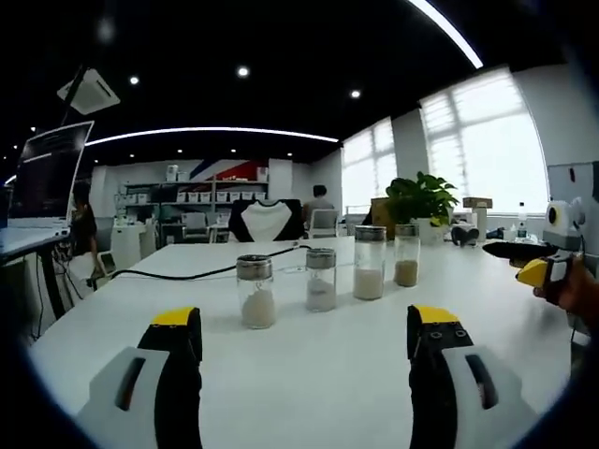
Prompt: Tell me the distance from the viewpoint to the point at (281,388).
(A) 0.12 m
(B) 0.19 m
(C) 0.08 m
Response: A

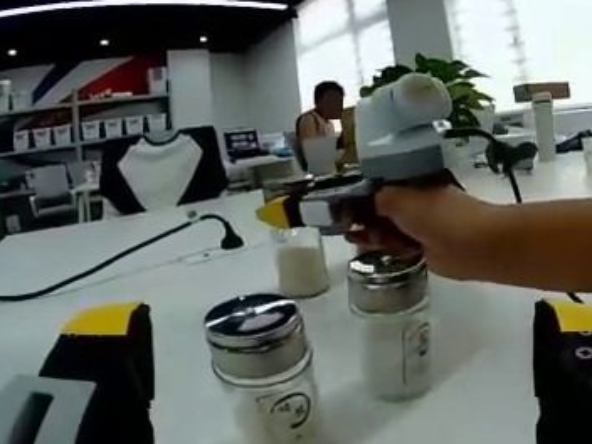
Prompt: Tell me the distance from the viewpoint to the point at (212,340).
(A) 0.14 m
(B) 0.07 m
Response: A

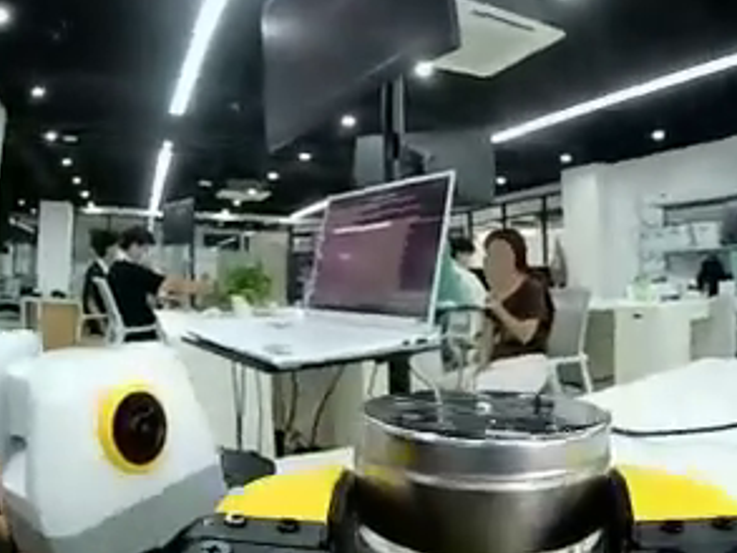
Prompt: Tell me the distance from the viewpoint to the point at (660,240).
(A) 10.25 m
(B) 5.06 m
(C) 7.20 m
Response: B

